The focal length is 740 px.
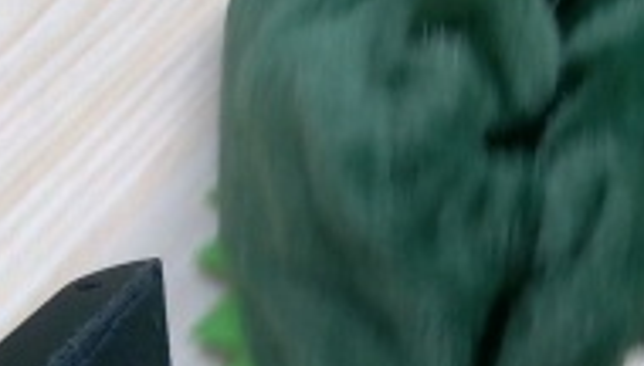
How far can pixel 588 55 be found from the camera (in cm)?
13.9

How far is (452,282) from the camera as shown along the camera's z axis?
12.8 cm

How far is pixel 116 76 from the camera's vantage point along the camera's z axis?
23.3cm

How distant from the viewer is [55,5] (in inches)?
9.81

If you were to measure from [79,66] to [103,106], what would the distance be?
0.02m

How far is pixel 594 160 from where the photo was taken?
0.434 ft

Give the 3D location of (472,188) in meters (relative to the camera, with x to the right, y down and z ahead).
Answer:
(0.027, 0.001, 0.130)

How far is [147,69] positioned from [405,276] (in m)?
0.14

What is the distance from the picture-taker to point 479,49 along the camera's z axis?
13.3 cm

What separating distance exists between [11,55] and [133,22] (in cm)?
3.8

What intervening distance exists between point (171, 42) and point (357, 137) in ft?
0.42

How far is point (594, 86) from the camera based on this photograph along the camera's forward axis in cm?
13.7

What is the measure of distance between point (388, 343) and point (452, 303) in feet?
0.05

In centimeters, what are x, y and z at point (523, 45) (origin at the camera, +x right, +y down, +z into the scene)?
(3.6, -2.4, 13.1)

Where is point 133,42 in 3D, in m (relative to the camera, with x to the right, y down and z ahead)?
(-0.057, -0.043, 0.240)

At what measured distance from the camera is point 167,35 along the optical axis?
242 millimetres

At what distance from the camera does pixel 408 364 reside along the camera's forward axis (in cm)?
13.1
